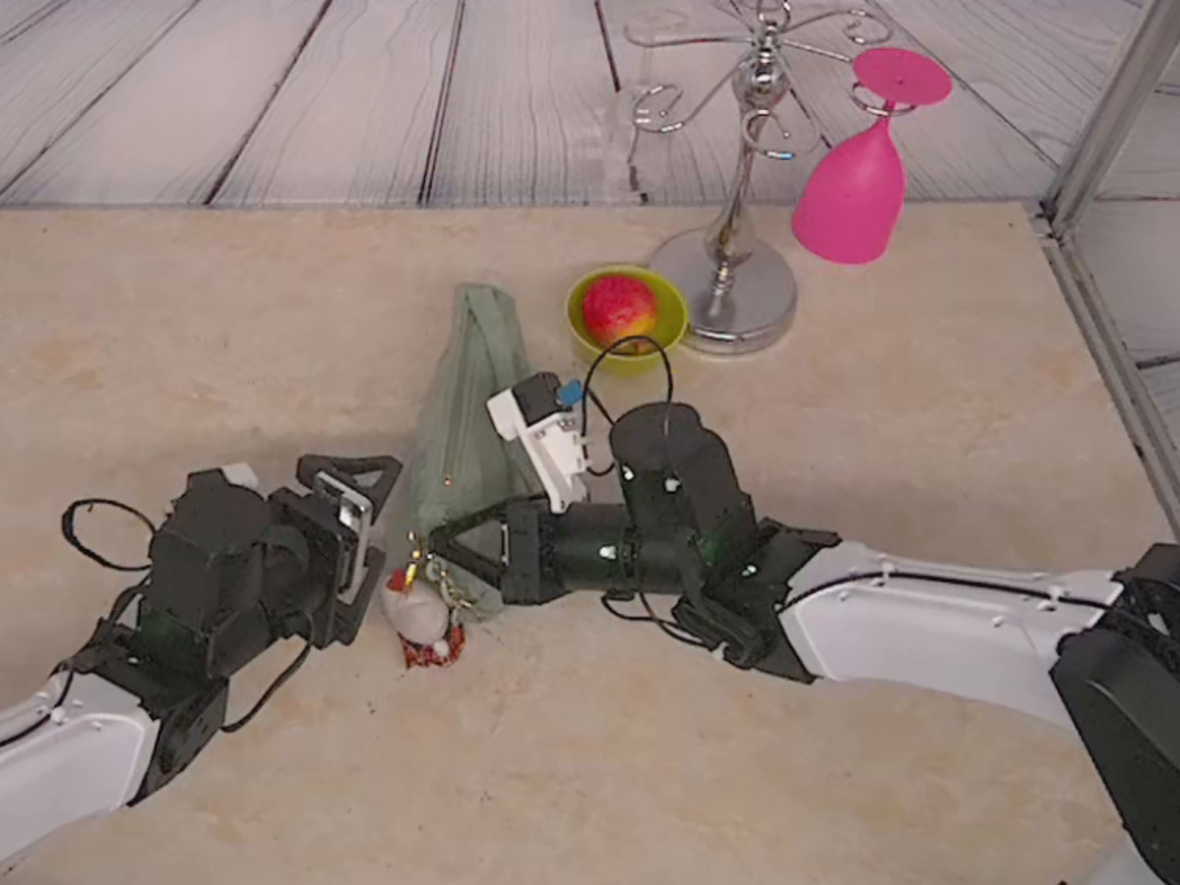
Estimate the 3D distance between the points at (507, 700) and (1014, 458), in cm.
50.3
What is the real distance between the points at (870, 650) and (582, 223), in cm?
68.3
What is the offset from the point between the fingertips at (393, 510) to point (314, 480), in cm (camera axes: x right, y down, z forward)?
-4.9, -3.4, -8.0
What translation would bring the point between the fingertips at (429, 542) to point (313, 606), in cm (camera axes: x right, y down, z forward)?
-7.5, 2.9, -6.2
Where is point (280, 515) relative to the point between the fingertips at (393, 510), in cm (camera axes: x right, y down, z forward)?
-7.2, -1.1, -7.9
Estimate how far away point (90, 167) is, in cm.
123.1
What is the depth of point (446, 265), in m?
1.197
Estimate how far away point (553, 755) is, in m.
0.877
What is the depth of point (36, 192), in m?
1.268
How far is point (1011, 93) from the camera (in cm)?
116.8
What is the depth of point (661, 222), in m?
1.235
